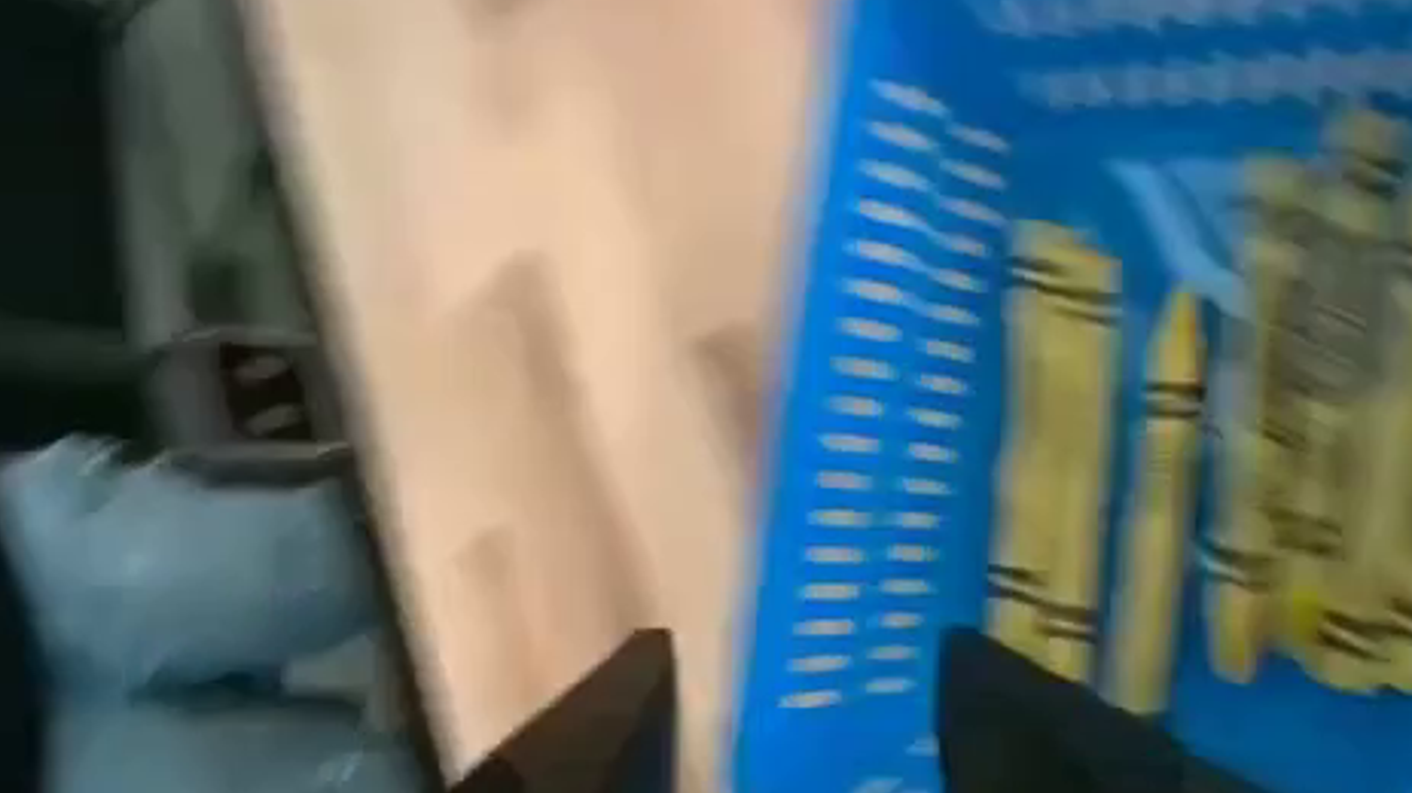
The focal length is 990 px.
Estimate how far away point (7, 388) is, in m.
1.419
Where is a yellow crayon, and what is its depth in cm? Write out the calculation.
Position in the image: (1239, 550)
Edges: (1224, 674), (1273, 161)
Apparent size = √((1273 − 1224)² + (674 − 161)²) = 515 px
True size ≈ 9.2 cm
Distance = focal length × true size / apparent size = 990 × 9.2 / 515 = 17.7 cm
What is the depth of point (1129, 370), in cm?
18.9
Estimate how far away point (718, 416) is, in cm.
25.3
